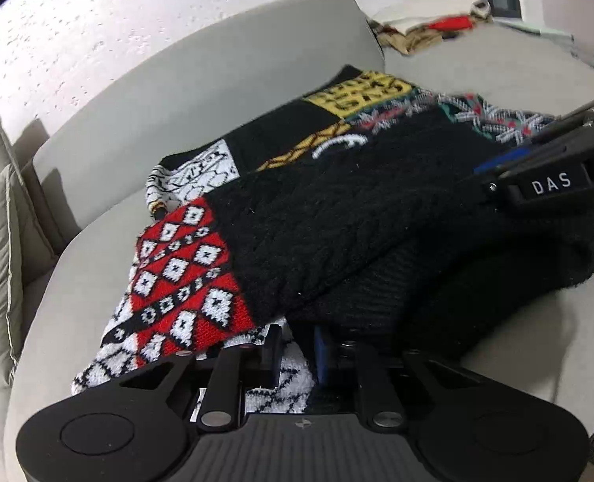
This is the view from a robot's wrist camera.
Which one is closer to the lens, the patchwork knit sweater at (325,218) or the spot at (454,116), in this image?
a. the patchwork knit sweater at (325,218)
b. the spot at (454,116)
a.
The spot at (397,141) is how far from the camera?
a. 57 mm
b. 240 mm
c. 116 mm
b.
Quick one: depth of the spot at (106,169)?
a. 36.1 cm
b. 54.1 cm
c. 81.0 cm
b.
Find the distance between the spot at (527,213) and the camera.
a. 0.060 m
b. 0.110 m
b.
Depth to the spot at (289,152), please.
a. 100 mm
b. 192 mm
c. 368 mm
c.
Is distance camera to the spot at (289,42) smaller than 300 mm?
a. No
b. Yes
a.
